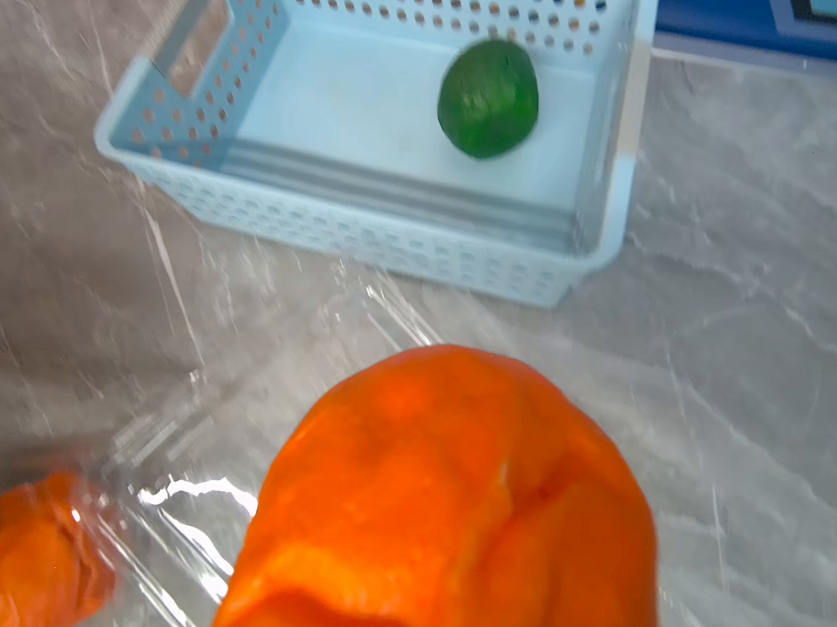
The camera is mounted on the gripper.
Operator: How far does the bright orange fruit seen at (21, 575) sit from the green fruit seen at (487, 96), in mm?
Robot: 349 millimetres
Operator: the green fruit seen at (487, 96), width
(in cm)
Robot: 6.9 centimetres
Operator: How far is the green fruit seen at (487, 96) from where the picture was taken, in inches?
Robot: 11.0 inches
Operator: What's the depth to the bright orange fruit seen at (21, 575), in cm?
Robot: 20.5 centimetres
